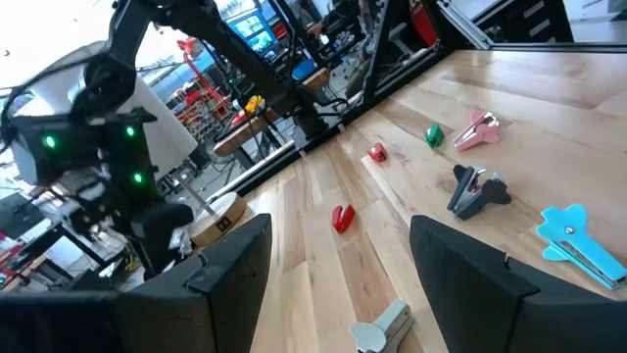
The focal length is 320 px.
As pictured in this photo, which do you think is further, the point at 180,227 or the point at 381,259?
the point at 180,227

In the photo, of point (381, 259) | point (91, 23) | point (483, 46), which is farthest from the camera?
point (91, 23)

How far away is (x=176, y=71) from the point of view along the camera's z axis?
429.1 centimetres

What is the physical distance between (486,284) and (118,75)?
0.47 m

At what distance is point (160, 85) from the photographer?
432.7 centimetres

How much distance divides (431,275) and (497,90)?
47.5cm

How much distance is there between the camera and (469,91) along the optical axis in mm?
519

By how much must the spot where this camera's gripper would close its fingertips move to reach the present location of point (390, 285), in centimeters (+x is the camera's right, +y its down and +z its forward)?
(6.2, 8.3, 19.5)

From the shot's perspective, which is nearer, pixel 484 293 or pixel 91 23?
pixel 484 293

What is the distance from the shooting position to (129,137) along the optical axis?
393mm

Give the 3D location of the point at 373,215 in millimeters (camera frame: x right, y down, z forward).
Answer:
(75, 46, 410)

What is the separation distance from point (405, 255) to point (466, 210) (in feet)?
0.25

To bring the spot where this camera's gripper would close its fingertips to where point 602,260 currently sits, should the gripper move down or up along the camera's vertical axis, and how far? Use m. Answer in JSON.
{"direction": "down", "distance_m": 0.032}

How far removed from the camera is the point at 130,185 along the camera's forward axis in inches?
15.43

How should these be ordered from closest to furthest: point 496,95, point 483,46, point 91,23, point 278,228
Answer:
1. point 496,95
2. point 278,228
3. point 483,46
4. point 91,23

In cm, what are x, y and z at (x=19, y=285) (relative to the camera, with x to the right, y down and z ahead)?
(-274.5, 98.0, 290.7)

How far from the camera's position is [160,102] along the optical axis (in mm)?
613

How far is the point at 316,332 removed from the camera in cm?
31.4

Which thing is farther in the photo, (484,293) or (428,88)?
(428,88)

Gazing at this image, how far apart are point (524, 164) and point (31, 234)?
4539 millimetres

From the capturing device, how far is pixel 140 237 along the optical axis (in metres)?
0.37

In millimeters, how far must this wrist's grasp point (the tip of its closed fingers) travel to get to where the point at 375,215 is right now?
306

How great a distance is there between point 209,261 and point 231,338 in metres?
0.02

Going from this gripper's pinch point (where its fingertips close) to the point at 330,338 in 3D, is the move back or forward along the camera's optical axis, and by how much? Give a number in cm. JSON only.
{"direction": "forward", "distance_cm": 18.7}

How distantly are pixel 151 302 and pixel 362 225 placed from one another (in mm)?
379

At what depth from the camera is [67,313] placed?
0.111 ft

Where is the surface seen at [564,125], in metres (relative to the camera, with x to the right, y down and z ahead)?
(0.265, -0.058, 0.333)
